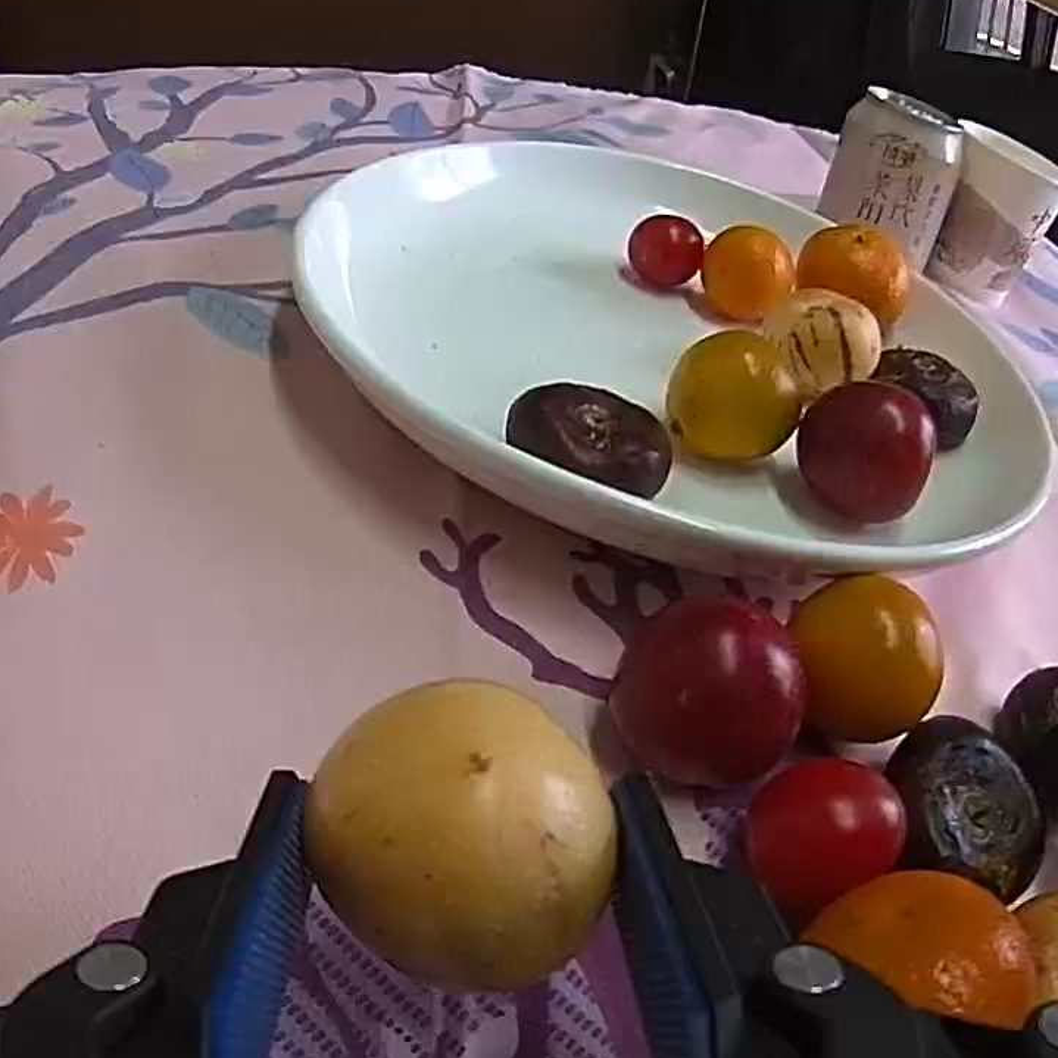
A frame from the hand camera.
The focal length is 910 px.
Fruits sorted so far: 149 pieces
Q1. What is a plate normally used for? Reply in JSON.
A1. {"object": "plate", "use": "holding or serving food"}

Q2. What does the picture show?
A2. A gripper holds a round, pale yellow fruit over a table with a patterned cloth, near a white plate and assorted fruits.

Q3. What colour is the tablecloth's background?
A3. Light pink

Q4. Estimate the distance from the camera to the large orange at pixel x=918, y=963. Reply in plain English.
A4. From the viewpoint of this photo, the large orange at pixel x=918, y=963 is 11.8 centimeters away.

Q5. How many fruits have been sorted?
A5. 149 pieces

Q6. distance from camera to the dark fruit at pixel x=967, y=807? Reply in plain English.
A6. The depth of the dark fruit at pixel x=967, y=807 is 16.1 centimeters.

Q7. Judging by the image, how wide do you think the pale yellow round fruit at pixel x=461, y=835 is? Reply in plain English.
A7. Measured across, the pale yellow round fruit at pixel x=461, y=835 comes to 4.0 centimeters.

